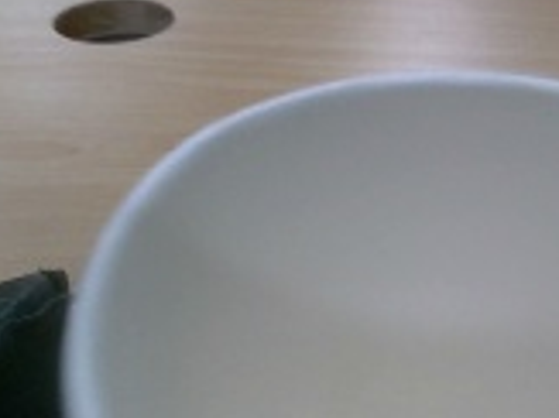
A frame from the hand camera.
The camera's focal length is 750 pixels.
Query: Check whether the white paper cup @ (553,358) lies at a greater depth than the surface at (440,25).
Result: no
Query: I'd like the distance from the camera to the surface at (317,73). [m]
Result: approximately 0.292 m
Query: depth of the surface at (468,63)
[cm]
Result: approximately 29.7 cm
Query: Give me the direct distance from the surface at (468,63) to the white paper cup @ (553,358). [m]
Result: approximately 0.210 m
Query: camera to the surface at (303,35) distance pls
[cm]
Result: approximately 32.0 cm
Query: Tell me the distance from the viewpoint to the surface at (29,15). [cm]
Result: approximately 34.1 cm
